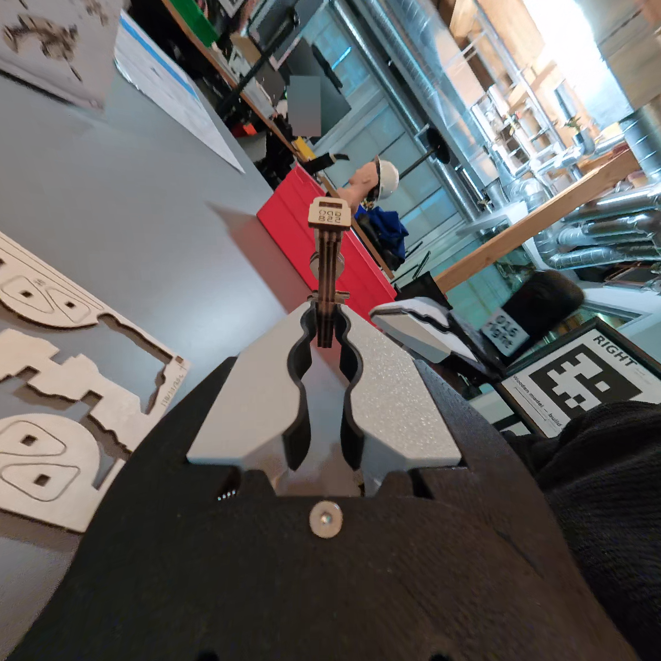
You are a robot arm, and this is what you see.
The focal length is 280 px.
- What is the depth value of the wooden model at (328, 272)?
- Maybe 14.2 centimeters.
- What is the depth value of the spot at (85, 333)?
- Maybe 13.2 centimeters.
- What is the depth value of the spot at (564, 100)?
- Maybe 220.4 centimeters.
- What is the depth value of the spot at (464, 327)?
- Maybe 25.9 centimeters.
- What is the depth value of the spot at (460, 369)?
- Maybe 21.2 centimeters.
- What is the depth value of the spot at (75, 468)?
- Maybe 10.0 centimeters.
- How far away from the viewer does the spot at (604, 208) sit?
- Maybe 228.2 centimeters.
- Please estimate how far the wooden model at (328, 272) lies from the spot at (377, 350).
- Somewhere around 6.0 centimeters.
